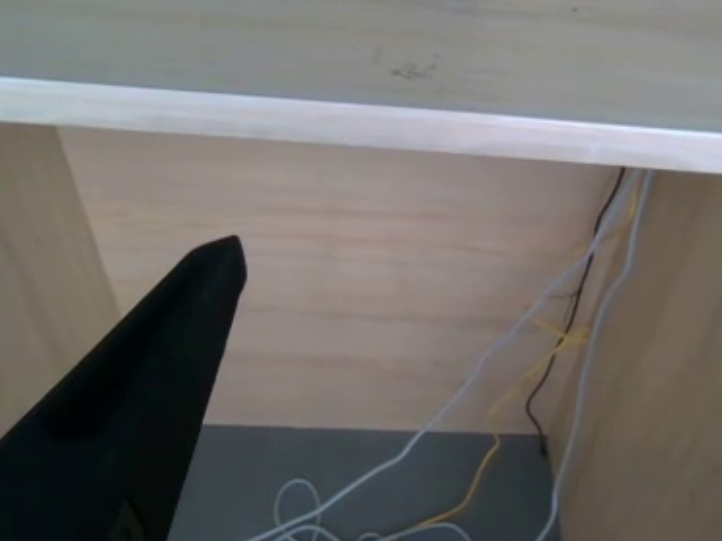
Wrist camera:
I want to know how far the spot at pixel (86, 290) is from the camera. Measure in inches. Roughly 34.1 in from the viewpoint.
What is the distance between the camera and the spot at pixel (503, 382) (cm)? Around 106.5 cm.
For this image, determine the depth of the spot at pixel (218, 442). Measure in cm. It's about 118.2 cm away.
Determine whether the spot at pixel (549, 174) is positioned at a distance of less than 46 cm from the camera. No
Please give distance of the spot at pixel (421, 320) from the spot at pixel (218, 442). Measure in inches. Close to 18.4 in.
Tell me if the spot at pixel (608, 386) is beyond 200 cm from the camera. No
